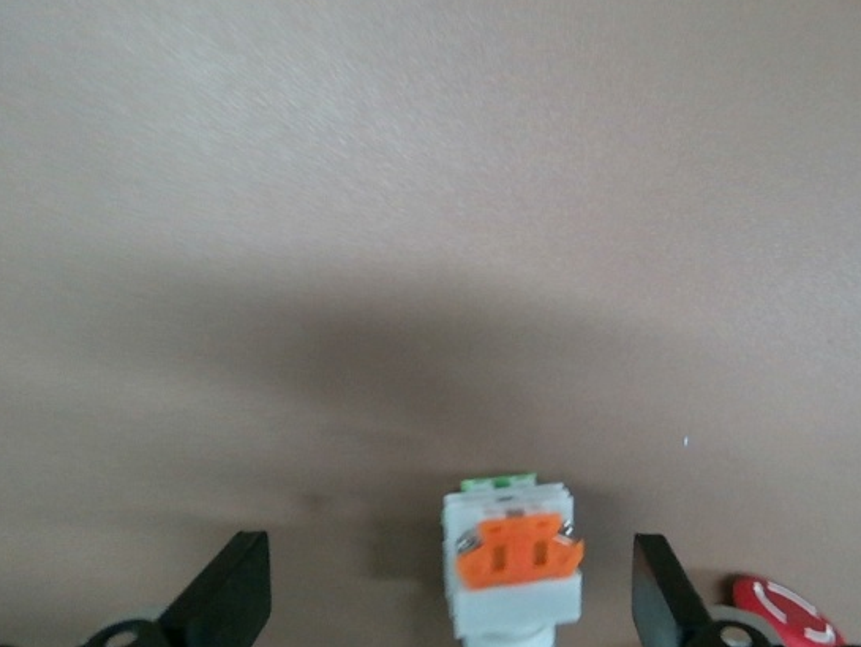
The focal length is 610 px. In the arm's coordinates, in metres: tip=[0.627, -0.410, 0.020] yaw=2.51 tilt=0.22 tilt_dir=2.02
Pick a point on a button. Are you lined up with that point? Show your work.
Button: pixel (515, 570)
Where the gripper would land: (447, 524)
Gap right in the image: about 0.018 m
Gap up in the image: about -0.011 m
Image right, in the arm's axes = (cos(yaw), sin(yaw)) = (cos(2.51), sin(2.51)) = (-0.807, 0.590)
Image up, in the arm's axes = (-sin(yaw), cos(yaw)) = (-0.590, -0.807)
Move = gap right * image right + gap up * image up = 0.018 * (-0.807, 0.590) + (-0.011) * (-0.590, -0.807) = (-0.008, 0.019) m
New position = tip + move = (0.627, -0.410) + (-0.008, 0.019) = (0.619, -0.391) m
Length of the move = sqrt((-0.008)^2 + 0.019^2) = 0.021 m
Lined up (within 0.02 m)? 0.021 >= 0.02, so no
